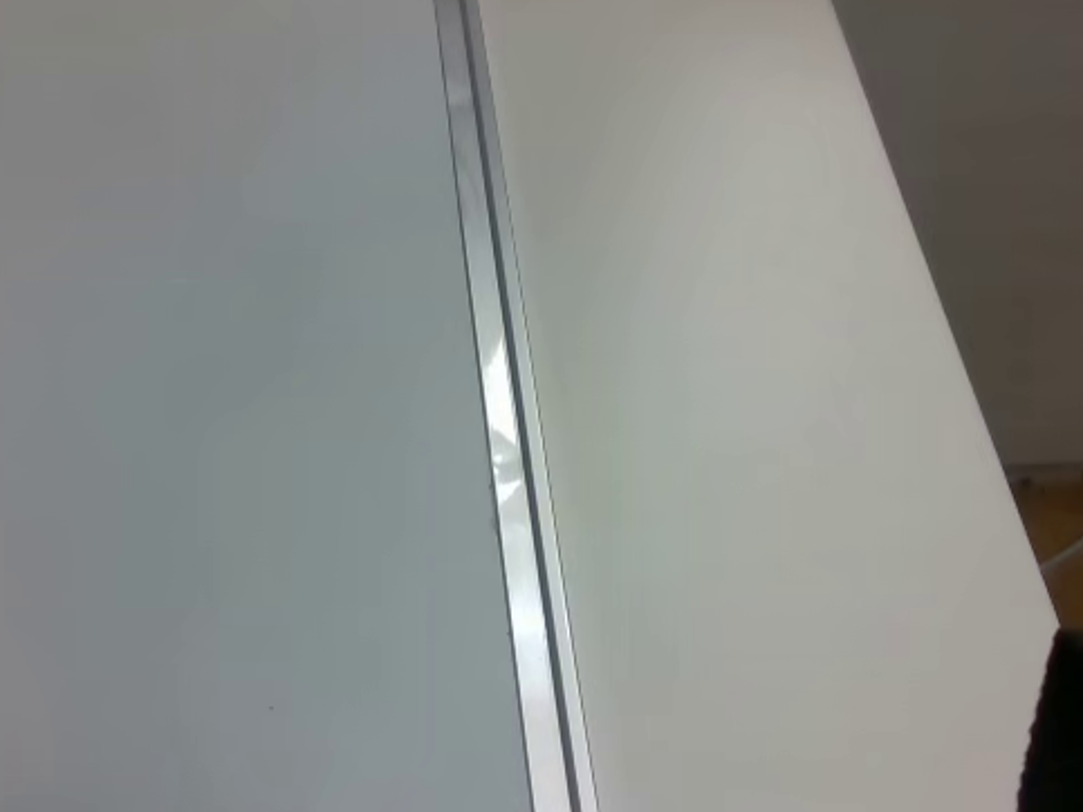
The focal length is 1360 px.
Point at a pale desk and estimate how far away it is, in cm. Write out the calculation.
Position in the image: (727, 454)
Opposite edges: (547, 460), (973, 398)
Span in pixels = √((973 - 547)² + (460 - 398)²) = 430 px
True span ≈ 15.6 cm
Distance = focal length × true span / span in pixels = 1360 × 15.6 / 430 = 49.3 cm
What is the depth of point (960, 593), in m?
0.44
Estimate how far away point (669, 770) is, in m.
0.39
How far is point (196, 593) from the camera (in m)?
0.41
